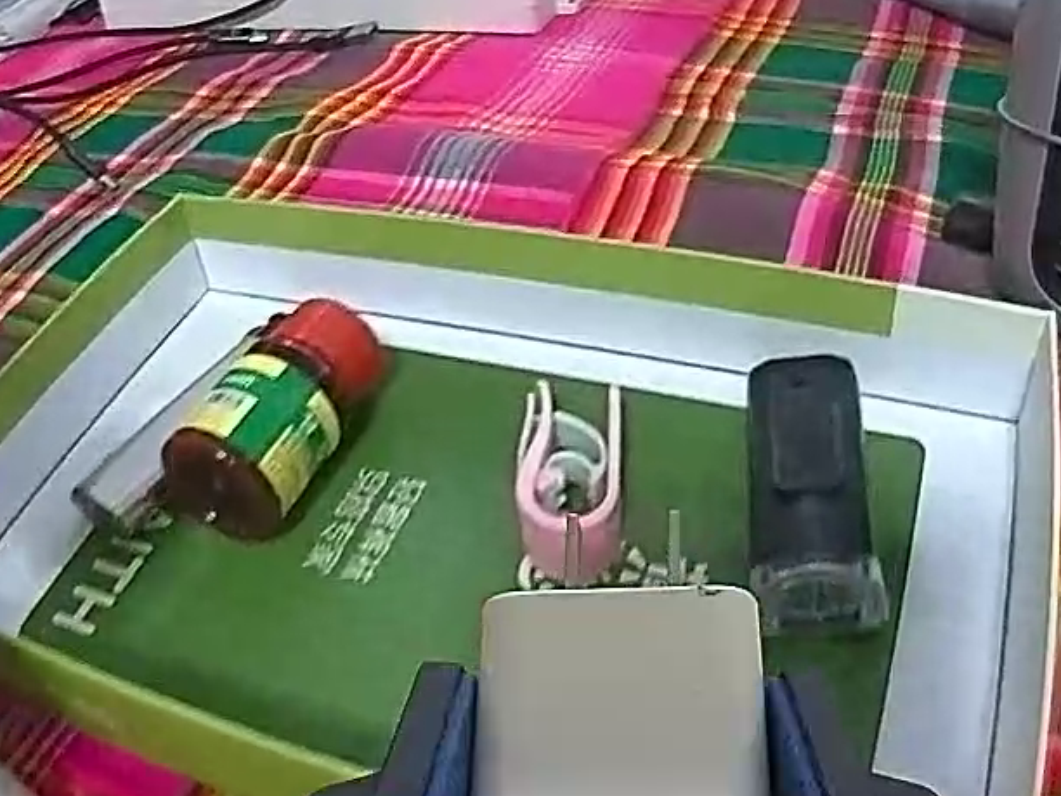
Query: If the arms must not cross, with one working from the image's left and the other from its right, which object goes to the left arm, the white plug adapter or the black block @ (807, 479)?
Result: the white plug adapter
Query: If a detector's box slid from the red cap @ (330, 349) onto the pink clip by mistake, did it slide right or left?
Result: right
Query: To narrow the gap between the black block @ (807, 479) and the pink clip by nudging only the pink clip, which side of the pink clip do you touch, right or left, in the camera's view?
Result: left
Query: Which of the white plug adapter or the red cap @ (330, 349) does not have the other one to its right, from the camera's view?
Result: the white plug adapter
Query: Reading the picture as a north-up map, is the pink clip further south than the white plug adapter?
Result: no
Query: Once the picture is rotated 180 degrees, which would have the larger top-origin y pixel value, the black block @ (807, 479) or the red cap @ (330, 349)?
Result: the red cap
